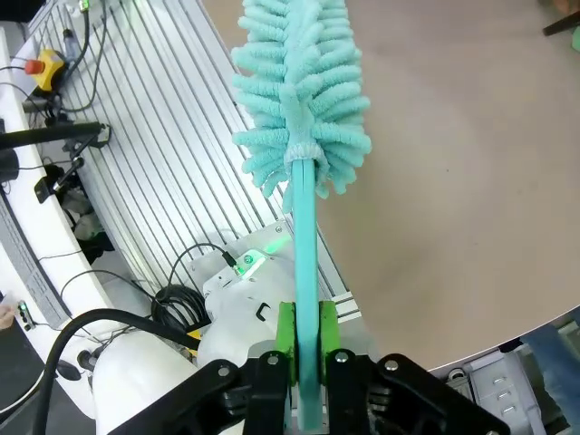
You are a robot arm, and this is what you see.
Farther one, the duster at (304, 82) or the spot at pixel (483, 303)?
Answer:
That's the spot at pixel (483, 303).
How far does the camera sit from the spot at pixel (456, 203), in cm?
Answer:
Somewhere near 36.6 centimeters.
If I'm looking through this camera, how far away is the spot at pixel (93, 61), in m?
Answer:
Roughly 0.582 meters.
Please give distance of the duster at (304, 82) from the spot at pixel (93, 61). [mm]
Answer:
Estimated: 684 millimeters.
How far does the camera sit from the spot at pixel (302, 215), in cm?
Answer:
Roughly 13.6 centimeters.
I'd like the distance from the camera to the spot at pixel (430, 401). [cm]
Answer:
The spot at pixel (430, 401) sits about 7.9 centimeters away.
